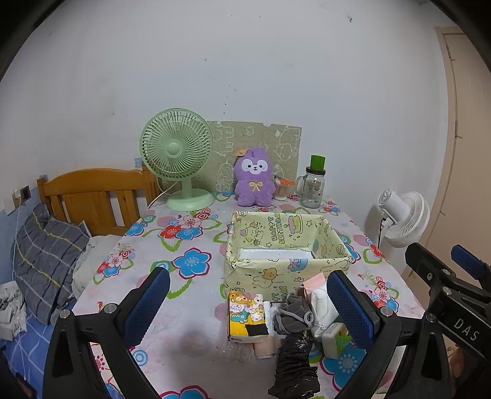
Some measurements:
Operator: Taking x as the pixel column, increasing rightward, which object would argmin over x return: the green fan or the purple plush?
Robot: the green fan
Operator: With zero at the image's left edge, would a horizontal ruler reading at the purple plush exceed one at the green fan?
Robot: yes
